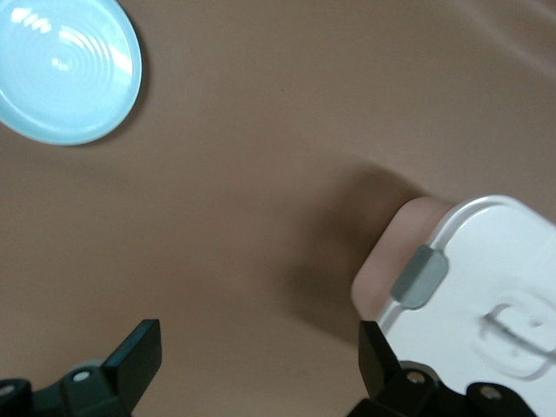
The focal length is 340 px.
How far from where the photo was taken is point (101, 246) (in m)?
0.44

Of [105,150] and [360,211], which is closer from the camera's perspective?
[105,150]

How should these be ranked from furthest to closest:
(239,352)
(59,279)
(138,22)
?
(239,352) → (59,279) → (138,22)

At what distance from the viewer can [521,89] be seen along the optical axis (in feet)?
1.54

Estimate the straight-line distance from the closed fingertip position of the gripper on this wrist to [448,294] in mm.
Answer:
266

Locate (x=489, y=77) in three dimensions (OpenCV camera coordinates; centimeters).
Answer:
(28.7, -18.5, 45.9)

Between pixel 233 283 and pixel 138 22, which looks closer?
pixel 138 22

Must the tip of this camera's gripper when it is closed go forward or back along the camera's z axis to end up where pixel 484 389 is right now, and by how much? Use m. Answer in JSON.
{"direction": "back", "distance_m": 0.067}

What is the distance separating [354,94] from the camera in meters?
0.44

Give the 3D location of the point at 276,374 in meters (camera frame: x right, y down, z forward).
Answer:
(-0.006, 0.252, 0.518)

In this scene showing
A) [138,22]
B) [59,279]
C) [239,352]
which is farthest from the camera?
[239,352]

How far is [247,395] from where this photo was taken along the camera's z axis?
520 millimetres

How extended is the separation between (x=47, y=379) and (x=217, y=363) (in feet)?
0.77

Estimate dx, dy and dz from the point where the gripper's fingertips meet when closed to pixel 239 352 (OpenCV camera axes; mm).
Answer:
(-52, 147, 337)

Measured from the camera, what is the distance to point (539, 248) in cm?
35.3

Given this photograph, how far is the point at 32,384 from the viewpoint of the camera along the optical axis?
0.47 meters

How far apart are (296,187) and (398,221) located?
0.480 feet

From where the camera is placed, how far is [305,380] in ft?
1.73

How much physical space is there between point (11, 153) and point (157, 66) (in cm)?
20.3

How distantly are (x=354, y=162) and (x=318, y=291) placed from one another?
0.19 metres

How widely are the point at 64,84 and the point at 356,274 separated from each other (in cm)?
44.4

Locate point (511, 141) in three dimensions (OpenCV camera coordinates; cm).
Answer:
(33.5, -10.4, 48.5)

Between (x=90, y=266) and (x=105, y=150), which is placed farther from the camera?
(x=90, y=266)

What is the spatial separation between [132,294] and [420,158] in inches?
17.43

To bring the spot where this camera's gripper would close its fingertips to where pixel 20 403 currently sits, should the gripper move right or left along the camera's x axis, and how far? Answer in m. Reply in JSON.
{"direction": "left", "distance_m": 0.063}

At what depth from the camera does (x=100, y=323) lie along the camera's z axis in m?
0.46

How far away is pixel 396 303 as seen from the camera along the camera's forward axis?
351mm
